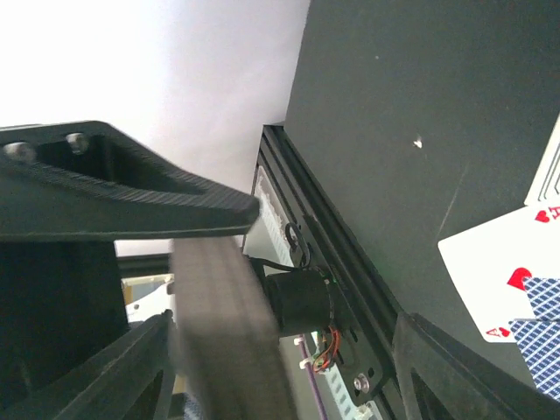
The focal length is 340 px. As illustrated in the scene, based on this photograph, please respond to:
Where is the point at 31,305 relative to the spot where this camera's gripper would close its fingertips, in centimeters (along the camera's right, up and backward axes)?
(-7.3, 0.6, -0.2)

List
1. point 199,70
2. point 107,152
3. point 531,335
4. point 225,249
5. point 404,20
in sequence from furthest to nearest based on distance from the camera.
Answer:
point 199,70
point 404,20
point 531,335
point 107,152
point 225,249

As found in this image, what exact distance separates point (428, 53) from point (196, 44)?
327mm

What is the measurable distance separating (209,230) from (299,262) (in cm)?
33.4

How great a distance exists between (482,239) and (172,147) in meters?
0.467

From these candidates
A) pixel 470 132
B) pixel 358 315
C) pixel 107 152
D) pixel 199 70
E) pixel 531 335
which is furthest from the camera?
pixel 199 70

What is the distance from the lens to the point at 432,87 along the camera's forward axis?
0.226m

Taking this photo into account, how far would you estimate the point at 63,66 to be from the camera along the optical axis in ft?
1.396

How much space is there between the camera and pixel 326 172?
14.59 inches

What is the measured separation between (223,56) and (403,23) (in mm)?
289

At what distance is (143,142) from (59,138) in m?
0.448

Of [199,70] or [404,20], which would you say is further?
[199,70]

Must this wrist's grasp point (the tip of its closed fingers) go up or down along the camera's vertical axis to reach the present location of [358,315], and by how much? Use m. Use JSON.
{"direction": "down", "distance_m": 0.058}

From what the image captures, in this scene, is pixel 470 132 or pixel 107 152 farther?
pixel 470 132

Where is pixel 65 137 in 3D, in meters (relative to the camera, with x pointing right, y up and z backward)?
(-0.065, 0.023, -0.105)

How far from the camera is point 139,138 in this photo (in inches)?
20.26

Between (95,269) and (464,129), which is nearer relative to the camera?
(95,269)

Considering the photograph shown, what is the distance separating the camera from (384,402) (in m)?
0.281

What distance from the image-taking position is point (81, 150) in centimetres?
10.9

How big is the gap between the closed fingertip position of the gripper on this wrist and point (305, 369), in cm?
37.8

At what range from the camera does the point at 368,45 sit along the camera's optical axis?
0.291 meters

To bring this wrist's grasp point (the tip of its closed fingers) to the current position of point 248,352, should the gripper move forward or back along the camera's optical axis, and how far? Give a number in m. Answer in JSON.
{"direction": "back", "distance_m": 0.040}

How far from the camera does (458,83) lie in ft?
0.677

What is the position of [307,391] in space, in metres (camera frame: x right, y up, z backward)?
(0.039, -0.228, -0.431)

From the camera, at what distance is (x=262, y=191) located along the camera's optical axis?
574 mm

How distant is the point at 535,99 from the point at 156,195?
182 mm

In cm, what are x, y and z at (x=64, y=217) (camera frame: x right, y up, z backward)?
(-5.0, -0.1, -7.9)
